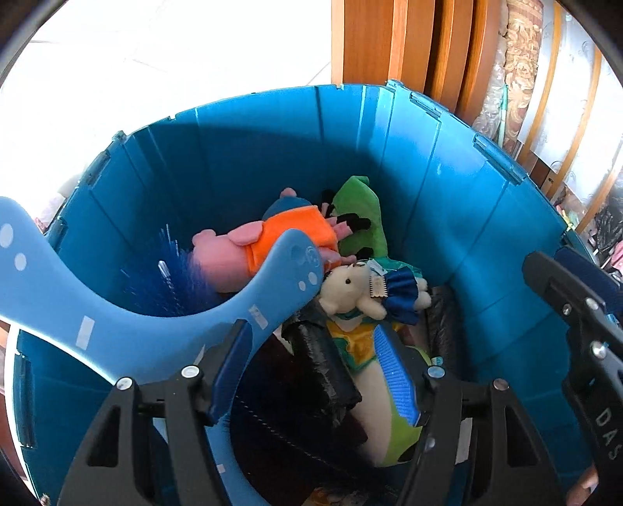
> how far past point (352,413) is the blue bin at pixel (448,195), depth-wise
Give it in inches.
1.7 in.
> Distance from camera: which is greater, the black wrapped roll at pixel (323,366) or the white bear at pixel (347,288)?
The white bear.
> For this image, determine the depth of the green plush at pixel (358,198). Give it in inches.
12.1 in.
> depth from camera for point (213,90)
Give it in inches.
15.5 in.
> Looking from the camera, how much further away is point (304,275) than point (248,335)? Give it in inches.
2.7 in.
